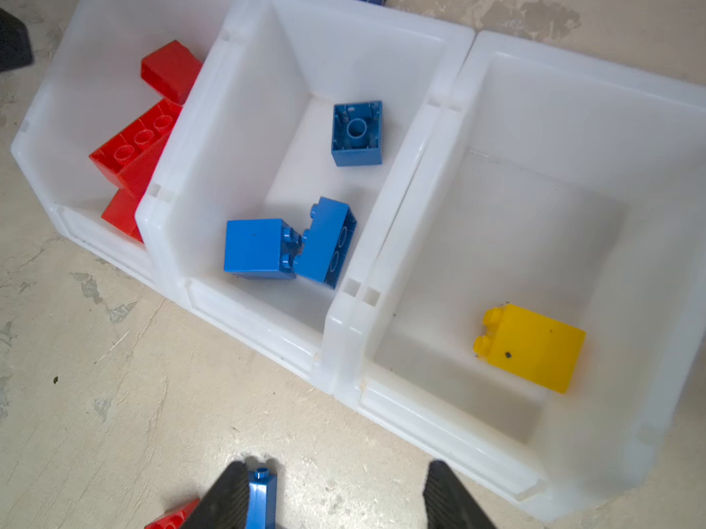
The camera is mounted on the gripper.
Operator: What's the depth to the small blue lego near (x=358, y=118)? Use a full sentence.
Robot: Looking through the camera, the small blue lego near (x=358, y=118) is about 22.0 cm away.
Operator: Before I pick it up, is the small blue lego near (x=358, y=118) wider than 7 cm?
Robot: nope
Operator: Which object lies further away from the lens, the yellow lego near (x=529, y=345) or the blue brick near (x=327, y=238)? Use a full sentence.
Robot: Checking the yellow lego near (x=529, y=345) against the blue brick near (x=327, y=238), the farther from the camera turns out to be the blue brick.
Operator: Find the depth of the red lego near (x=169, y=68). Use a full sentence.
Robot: From the viewpoint of this photo, the red lego near (x=169, y=68) is 23.6 cm away.
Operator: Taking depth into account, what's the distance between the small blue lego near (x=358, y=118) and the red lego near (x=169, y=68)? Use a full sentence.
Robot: A string stretched from the small blue lego near (x=358, y=118) to the red lego near (x=169, y=68) would measure 13.7 cm.
